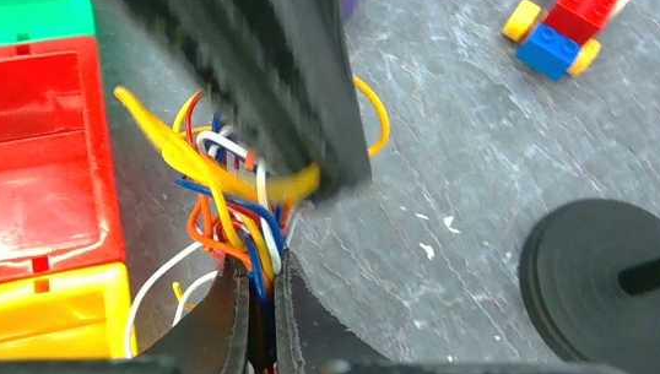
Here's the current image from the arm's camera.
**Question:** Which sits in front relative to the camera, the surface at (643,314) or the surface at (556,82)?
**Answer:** surface at (643,314)

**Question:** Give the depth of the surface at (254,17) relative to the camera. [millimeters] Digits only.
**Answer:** 66

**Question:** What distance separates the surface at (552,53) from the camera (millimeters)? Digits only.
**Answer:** 356

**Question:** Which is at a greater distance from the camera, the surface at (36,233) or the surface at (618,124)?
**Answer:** surface at (618,124)

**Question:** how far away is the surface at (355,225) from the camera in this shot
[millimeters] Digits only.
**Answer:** 335

